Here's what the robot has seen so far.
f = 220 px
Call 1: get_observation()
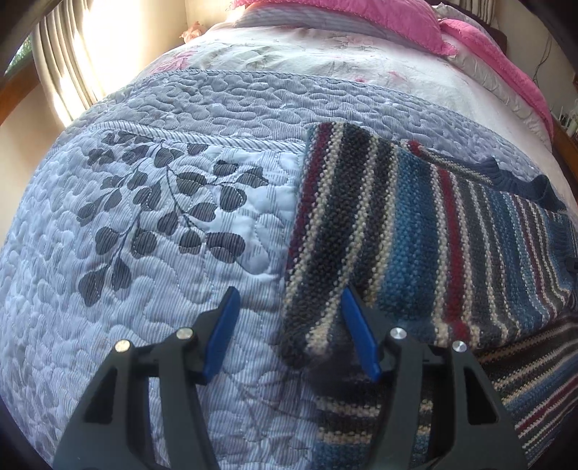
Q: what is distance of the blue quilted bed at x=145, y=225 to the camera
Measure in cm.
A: 12.8cm
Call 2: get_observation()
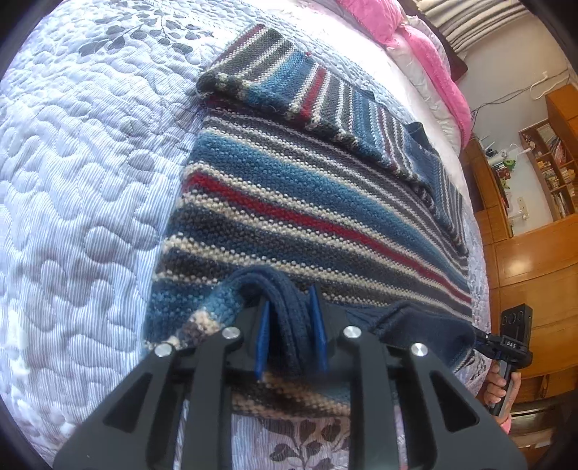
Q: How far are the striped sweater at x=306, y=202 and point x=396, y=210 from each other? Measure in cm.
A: 12.2cm
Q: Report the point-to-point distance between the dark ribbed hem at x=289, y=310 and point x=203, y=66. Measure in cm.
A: 24.3cm
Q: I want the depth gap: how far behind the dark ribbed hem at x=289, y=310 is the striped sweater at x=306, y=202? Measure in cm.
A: 5.8cm
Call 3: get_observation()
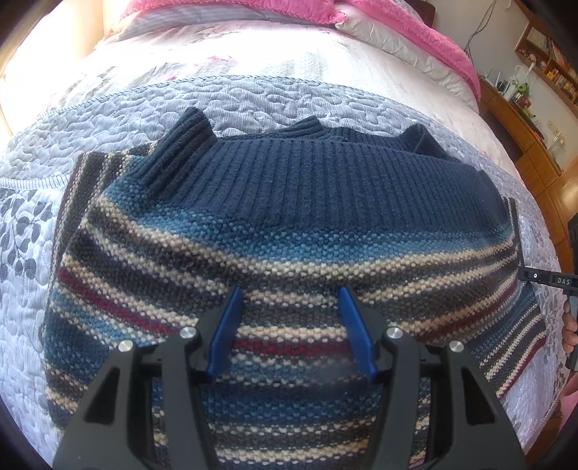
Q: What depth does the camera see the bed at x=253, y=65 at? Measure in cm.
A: 24.2cm
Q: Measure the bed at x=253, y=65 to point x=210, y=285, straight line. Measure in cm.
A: 30.1cm
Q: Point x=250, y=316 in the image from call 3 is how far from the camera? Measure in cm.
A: 10.9cm
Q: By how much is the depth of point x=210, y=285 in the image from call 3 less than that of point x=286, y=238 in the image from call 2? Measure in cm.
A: 3.6cm
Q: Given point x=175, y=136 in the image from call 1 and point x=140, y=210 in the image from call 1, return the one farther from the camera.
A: Point x=175, y=136 in the image from call 1
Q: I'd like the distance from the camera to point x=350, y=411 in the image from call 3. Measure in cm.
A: 9.3cm
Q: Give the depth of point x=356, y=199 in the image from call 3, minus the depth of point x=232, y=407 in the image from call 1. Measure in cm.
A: 4.9cm
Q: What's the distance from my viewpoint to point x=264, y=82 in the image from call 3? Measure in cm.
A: 22.6cm
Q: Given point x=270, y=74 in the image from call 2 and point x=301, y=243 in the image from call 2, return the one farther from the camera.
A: Point x=270, y=74 in the image from call 2
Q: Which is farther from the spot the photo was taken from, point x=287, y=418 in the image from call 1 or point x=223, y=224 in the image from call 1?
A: Point x=223, y=224 in the image from call 1
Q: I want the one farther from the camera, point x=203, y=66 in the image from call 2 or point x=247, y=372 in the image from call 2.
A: Point x=203, y=66 in the image from call 2
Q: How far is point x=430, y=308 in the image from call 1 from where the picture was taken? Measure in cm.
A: 11.0cm
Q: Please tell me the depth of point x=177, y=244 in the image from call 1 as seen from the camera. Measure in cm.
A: 12.8cm
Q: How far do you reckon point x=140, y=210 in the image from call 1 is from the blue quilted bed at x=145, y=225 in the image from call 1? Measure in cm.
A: 1.4cm
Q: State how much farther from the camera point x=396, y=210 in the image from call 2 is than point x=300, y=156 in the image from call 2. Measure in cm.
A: 5.1cm
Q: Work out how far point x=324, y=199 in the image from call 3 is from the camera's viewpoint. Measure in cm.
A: 13.8cm
